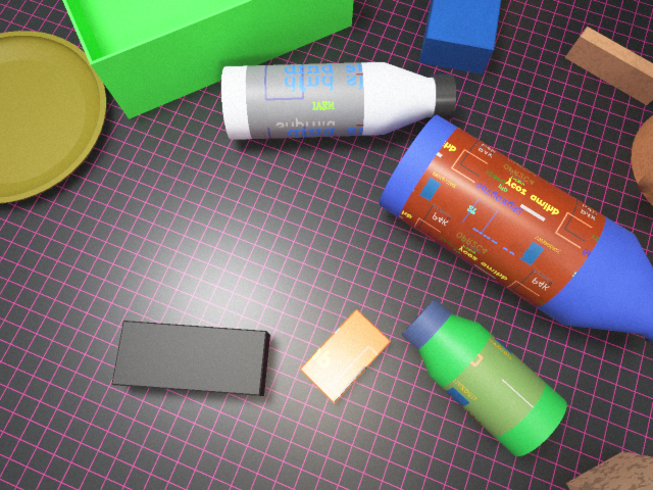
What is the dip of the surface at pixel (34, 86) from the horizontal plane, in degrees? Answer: 0
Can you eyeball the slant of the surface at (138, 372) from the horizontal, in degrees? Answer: 0
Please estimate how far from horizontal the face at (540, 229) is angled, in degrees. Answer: 14
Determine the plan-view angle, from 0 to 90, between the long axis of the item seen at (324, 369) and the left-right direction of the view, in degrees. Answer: 46
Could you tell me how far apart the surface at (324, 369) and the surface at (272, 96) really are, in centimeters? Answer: 17.2
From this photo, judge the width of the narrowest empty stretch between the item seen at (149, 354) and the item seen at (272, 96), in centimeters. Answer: 12.6
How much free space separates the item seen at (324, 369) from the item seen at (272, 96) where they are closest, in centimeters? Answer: 11.7
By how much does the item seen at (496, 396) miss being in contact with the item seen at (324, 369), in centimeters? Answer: 0.9
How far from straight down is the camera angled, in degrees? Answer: 16
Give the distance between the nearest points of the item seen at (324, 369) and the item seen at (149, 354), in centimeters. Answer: 2.1
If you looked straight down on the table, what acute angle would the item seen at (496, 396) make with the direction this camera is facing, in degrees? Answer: 47
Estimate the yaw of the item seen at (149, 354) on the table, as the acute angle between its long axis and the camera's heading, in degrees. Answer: 87
